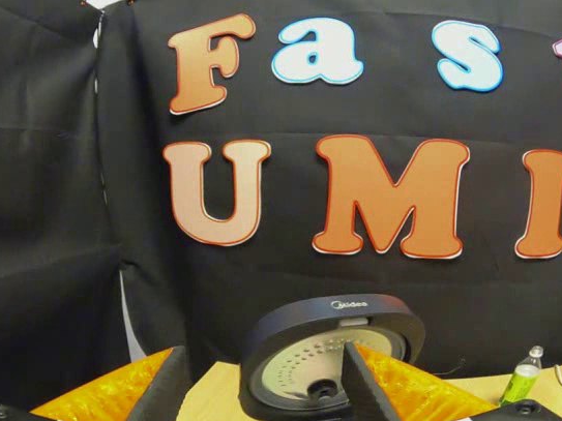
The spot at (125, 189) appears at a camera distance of 97.1 centimetres.
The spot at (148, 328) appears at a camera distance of 103.3 centimetres.
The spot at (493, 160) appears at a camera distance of 68.9 centimetres.
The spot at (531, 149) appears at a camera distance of 65.7 centimetres.
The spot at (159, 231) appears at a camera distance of 100.9 centimetres.
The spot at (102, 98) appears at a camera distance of 93.9 centimetres.
